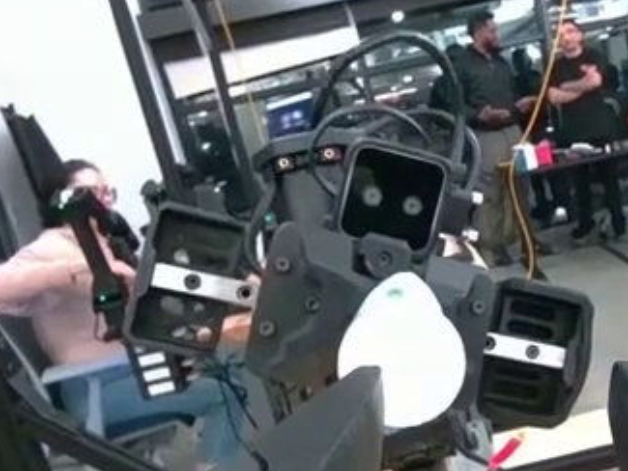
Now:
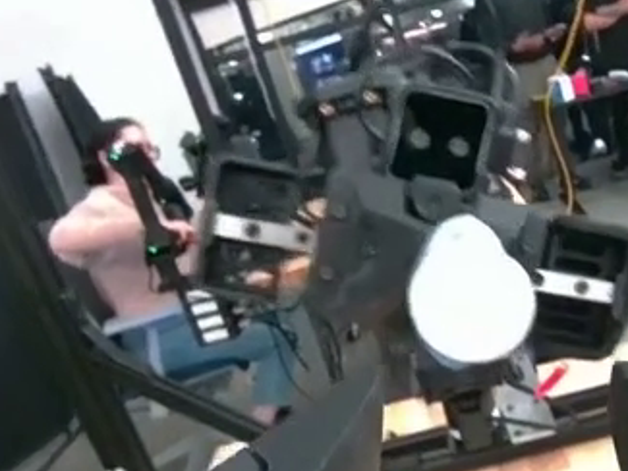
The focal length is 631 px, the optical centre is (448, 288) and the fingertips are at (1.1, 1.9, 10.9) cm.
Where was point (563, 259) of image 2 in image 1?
[514, 323]
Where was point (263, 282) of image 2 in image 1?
[201, 336]
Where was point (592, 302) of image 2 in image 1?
[543, 366]
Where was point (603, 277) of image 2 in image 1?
[555, 341]
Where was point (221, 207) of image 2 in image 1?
[159, 257]
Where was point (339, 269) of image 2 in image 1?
[280, 324]
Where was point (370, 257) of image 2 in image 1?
[312, 313]
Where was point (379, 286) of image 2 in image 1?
[319, 343]
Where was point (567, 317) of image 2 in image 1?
[517, 382]
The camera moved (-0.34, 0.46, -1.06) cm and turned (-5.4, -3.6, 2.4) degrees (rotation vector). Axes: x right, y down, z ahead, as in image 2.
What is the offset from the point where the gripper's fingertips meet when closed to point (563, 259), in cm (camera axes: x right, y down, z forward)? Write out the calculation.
Same point in image 1: (514, 323)
Lens distortion: small
Corrected for the turn = (514, 323) rotated by (5.4, 3.6, -2.4) degrees = (555, 260)
Parallax in x = 555 - 563 = -8 px, too small to triangulate
Depth by eye ≈ 27.9 cm
Right of the camera = (x - centre x) · depth / focal length = (563 - 448) · 27.9 / 631 = 5.1 cm
Down from the camera = (y - centre y) · depth / focal length = (259 - 288) · 27.9 / 631 = -1.3 cm
Offset = (right, down, depth) - fingertips = (5.1, -1.3, 27.9) - (1.1, 1.9, 10.9) = (4.0, -3.2, 17.0) cm
If I closed now, would that point be between the fingertips? no
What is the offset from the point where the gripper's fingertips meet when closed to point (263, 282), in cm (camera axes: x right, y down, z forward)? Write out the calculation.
Same point in image 1: (201, 336)
Lens distortion: small
Corrected for the turn = (201, 336) rotated by (5.4, 3.6, -2.4) degrees = (247, 285)
Parallax in x = 247 - 263 = -16 px
Pixels from centre = 247 - 448 = -201 px
Depth = (focal length · move right - pixels from centre · move ahead) / parallax = (631 · (-0.34) - (-201) · (-1.06)) / (-16) = (-214.54 - 213.06) / (-16) = -427.6 / (-16) = 26.7 cm
Right of the camera = (x - centre x) · depth / focal length = (263 - 448) · 26.7 / 631 = -7.8 cm
Down from the camera = (y - centre y) · depth / focal length = (282 - 288) · 26.7 / 631 = -0.3 cm
Offset = (right, down, depth) - fingertips = (-7.8, -0.3, 26.7) - (1.1, 1.9, 10.9) = (-8.9, -2.2, 15.8) cm
If I closed now, would that point be between the fingertips? no
